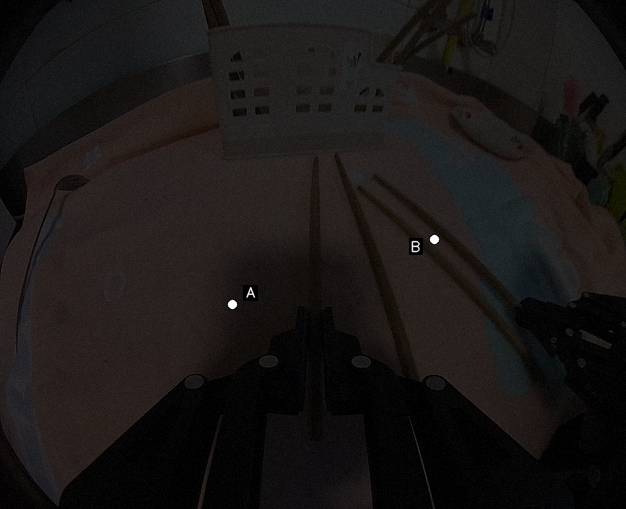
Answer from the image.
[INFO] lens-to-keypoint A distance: 14 centimeters
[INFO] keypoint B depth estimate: 18 centimeters
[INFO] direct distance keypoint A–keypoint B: 16 centimeters
